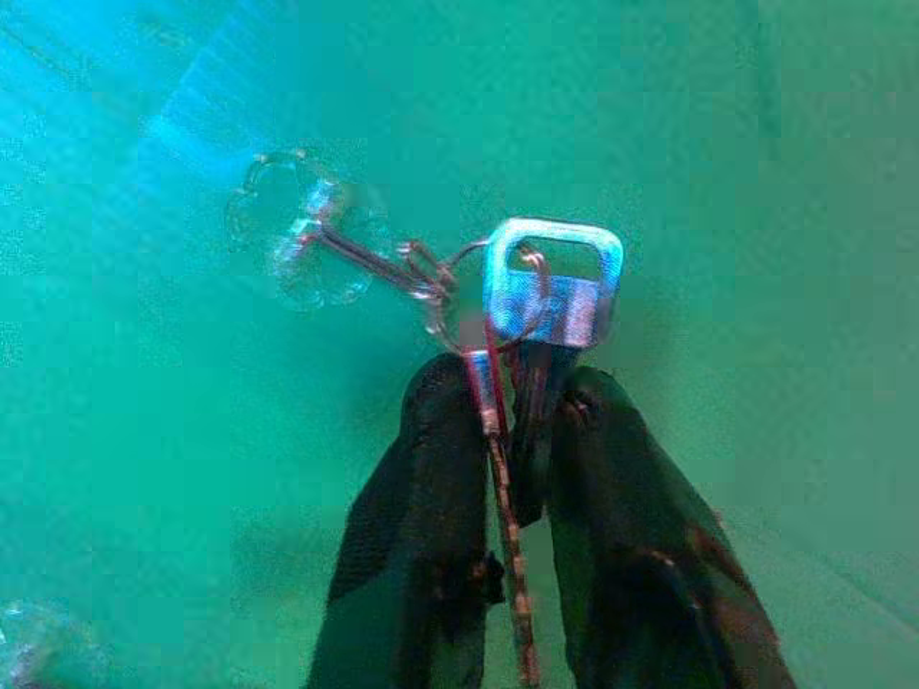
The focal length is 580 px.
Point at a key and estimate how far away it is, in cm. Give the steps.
Pixel: (572, 326)
Endpoints: (520, 526), (559, 222)
Apparent size = sqrt((559 - 520)**2 + (526 - 222)**2) = 306 px
True size ~ 4.8 cm
Depth = focal length * true size / apparent size = 580 * 4.8 / 306 = 9.1 cm
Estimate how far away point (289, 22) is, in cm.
9.2
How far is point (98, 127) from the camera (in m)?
0.09
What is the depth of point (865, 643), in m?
0.15
